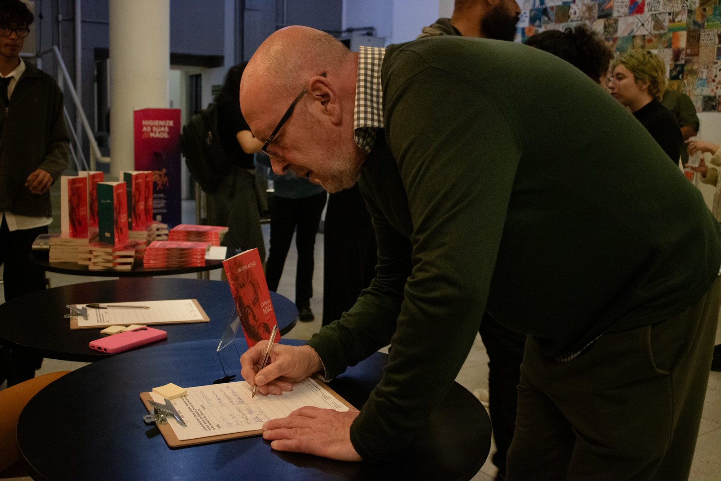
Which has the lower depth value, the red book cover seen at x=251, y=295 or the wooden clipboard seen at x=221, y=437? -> wooden clipboard
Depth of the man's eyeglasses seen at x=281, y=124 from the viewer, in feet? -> 4.9
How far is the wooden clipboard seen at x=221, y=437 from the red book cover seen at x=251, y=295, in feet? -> 1.2
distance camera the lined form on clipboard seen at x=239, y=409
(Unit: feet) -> 5.2
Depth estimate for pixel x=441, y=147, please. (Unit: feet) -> 4.2
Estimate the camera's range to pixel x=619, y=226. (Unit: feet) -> 4.6
